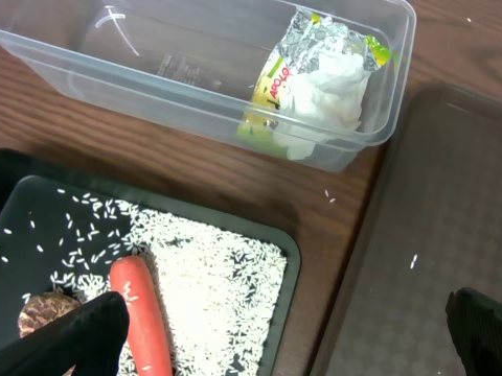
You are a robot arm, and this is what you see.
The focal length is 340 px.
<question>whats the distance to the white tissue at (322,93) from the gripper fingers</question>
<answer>21.3 cm.</answer>
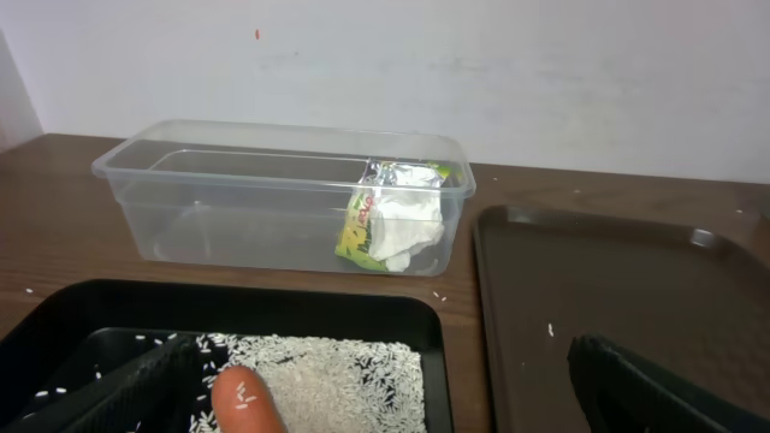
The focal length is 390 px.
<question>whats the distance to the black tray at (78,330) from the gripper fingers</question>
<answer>29.2 cm.</answer>
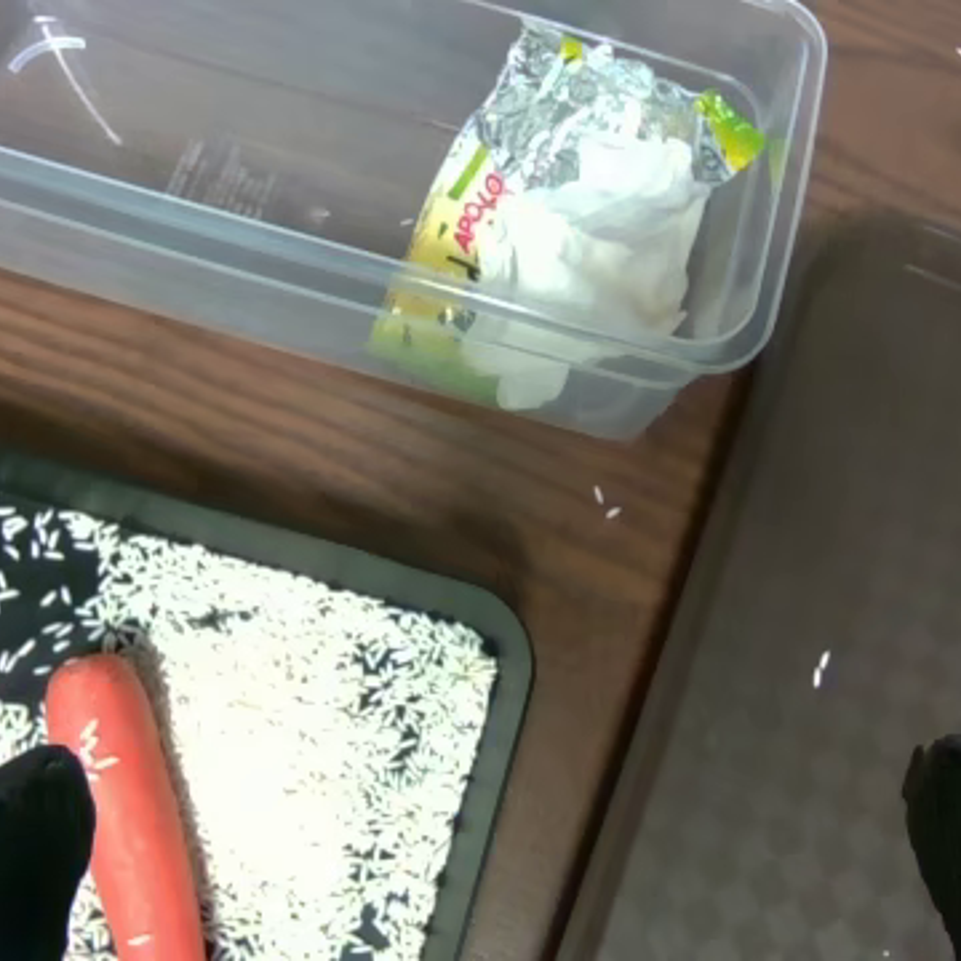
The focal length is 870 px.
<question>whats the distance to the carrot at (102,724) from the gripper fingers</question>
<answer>20.3 cm.</answer>
